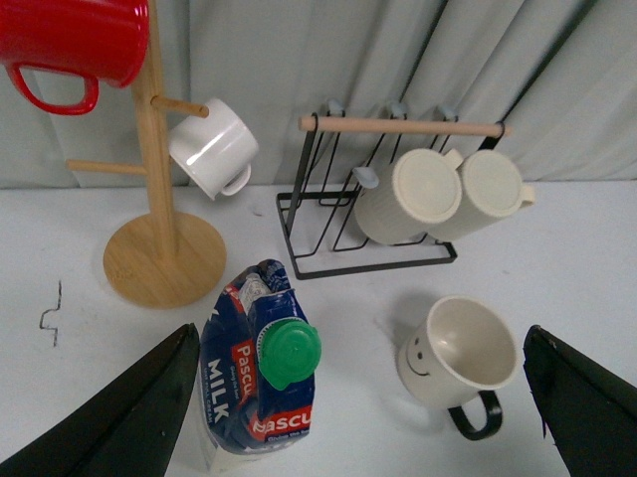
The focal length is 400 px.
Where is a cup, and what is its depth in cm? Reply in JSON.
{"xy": [461, 355], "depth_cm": 43.9}
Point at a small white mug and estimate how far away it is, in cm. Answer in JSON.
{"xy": [416, 194], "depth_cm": 37.3}
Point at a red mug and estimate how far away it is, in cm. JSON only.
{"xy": [94, 40], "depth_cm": 21.3}
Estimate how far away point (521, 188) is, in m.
0.42
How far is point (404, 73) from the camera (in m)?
0.44
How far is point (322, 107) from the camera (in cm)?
44.5
